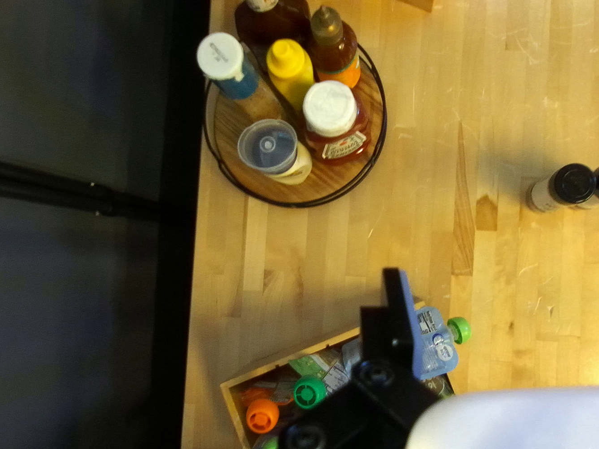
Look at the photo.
(1) Measured from the round rack at column 333, row 179, is the green cap at column 310, row 390 up or down in the camera frame?
Solution: down
(2) From the round rack at column 333, row 179, in which camera directions and by how much does the spice jar at column 565, row 189 lie? Left/right, up/down, forward/back please.
Solution: 255 mm to the right, 27 mm down and 107 mm back
(3) is the spice jar less than 50 mm across
Solution: yes
(4) Does the spice jar appear to the left or to the right of the green cap at column 310, row 390 in the frame?
Solution: right
